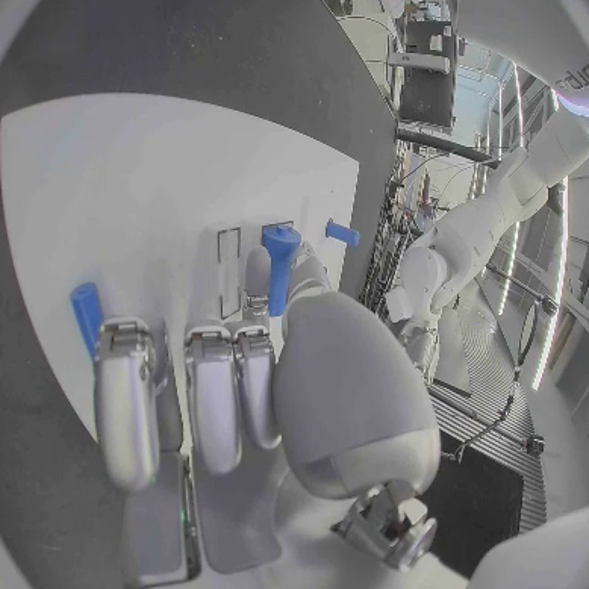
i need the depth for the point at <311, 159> 20.5 cm
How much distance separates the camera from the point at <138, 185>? 8.5 cm
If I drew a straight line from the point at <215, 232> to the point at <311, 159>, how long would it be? 13.0 cm
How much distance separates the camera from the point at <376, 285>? 69.5 cm
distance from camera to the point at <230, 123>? 11.9 cm
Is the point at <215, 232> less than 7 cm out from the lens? Nope
